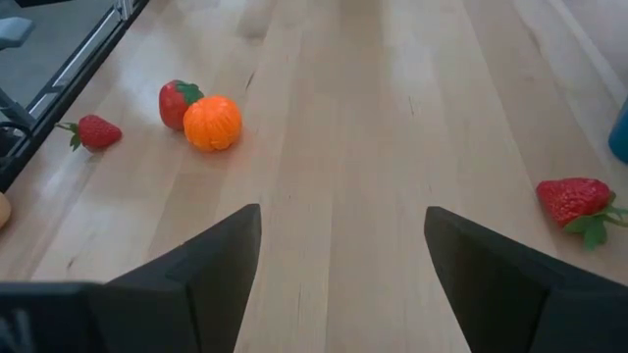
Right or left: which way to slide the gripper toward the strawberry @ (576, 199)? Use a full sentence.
For alignment with the strawberry @ (576, 199), the direction of travel is right.
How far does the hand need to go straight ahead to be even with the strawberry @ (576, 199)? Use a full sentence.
Counting only the direction the gripper points, the strawberry @ (576, 199) is ahead of the jaw tips by 0.079 m.
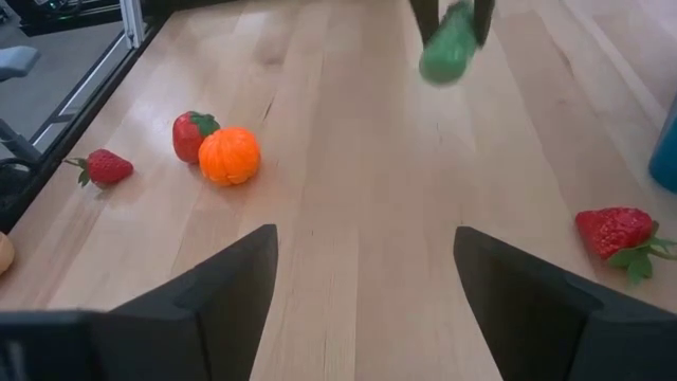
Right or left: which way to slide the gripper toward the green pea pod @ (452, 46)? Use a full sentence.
For alignment with the green pea pod @ (452, 46), the direction of travel is right.
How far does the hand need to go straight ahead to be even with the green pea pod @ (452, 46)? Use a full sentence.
Counting only the direction the gripper points, the green pea pod @ (452, 46) is ahead of the jaw tips by 0.138 m.
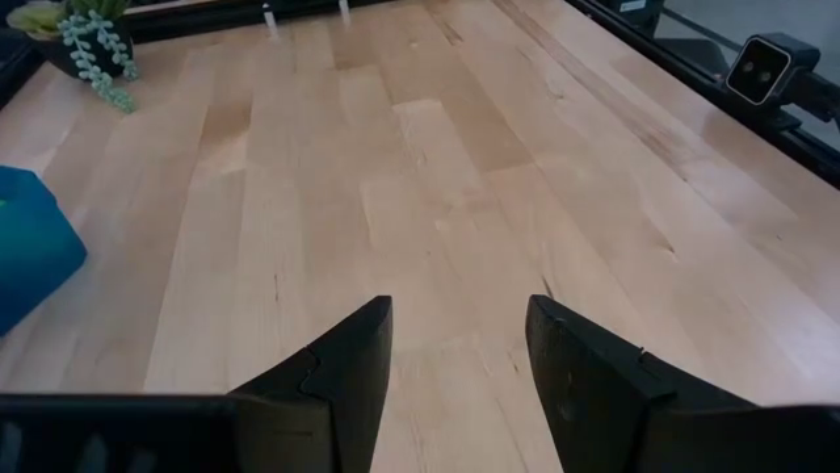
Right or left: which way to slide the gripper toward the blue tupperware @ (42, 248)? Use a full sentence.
For alignment with the blue tupperware @ (42, 248), the direction of travel is left.
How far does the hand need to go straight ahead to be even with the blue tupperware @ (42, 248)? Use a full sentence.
Counting only the direction the gripper points, the blue tupperware @ (42, 248) is ahead of the jaw tips by 0.157 m.
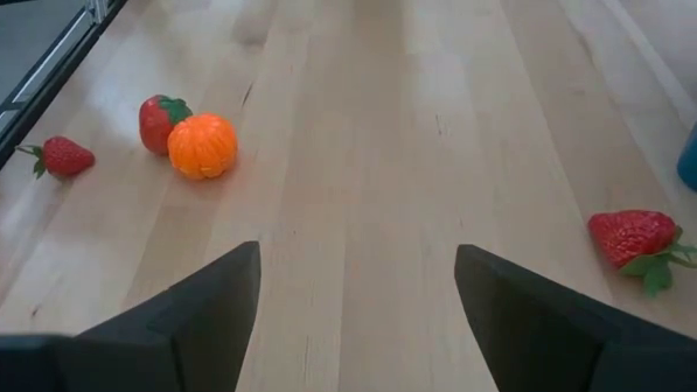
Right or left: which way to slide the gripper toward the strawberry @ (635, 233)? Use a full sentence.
For alignment with the strawberry @ (635, 233), the direction of travel is right.
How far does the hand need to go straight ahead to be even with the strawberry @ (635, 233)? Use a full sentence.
Counting only the direction the gripper points, the strawberry @ (635, 233) is ahead of the jaw tips by 0.079 m.
